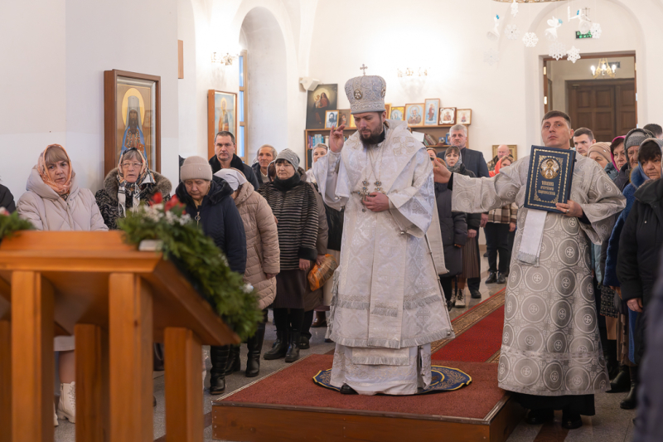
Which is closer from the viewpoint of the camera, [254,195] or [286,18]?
[254,195]

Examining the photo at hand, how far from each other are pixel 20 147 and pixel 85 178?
1.55 feet

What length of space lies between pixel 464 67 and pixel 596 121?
15.1 feet

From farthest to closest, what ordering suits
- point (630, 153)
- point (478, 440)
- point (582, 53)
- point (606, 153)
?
point (582, 53), point (606, 153), point (630, 153), point (478, 440)

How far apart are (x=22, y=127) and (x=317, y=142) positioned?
389 inches

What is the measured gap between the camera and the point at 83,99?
4.80 m

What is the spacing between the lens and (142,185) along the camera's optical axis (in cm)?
481

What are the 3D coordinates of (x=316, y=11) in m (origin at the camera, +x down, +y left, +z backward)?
(-4.40, 0.32, -14.52)

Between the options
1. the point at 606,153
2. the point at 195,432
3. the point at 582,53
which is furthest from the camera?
the point at 582,53

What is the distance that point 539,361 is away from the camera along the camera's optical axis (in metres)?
3.71

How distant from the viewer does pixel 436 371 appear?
4.37 m

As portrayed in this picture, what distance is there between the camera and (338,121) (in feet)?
46.7

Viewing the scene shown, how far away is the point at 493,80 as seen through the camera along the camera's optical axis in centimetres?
1340

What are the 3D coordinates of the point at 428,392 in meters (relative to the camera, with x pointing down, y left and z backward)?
(0.97, -0.54, -3.91)

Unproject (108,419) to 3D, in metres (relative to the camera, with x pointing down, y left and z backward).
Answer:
(0.52, 0.58, -1.82)

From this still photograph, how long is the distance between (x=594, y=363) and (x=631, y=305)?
1.23 ft

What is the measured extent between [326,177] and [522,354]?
1505 millimetres

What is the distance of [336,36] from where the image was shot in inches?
569

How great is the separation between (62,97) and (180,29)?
21.0 feet

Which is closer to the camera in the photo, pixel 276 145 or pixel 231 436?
pixel 231 436

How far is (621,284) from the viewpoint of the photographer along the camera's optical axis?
3.63m

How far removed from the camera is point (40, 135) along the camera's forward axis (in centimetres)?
469
